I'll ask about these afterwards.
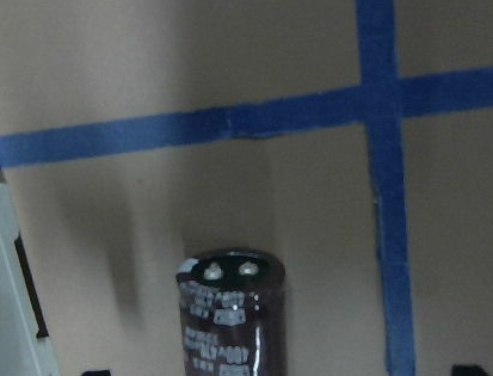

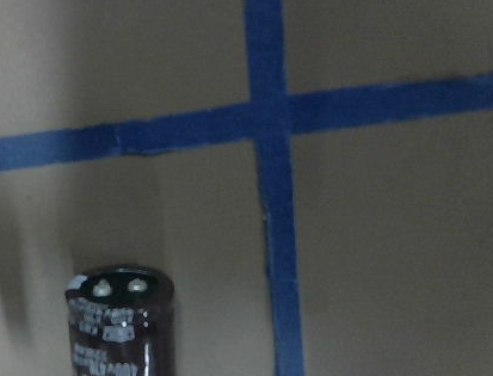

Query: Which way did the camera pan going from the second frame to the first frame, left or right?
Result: Left.
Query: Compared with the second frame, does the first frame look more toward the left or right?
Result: Left.
